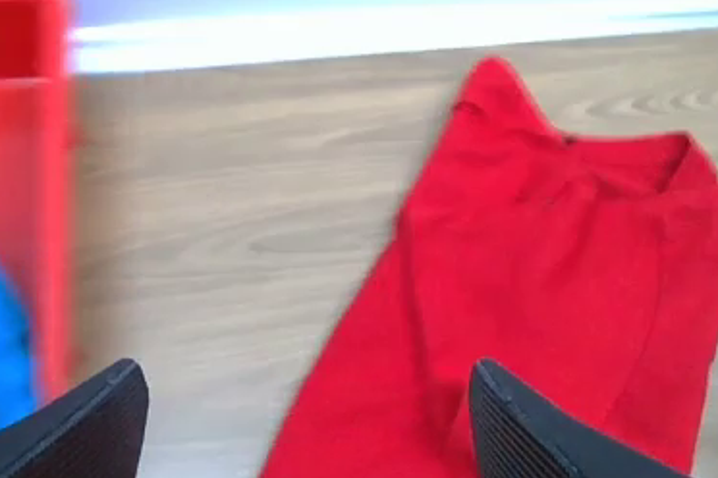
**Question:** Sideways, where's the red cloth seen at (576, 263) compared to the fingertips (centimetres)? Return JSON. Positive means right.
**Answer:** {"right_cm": 16.1}

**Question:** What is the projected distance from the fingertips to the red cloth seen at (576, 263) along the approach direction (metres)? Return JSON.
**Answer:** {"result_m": 0.239}

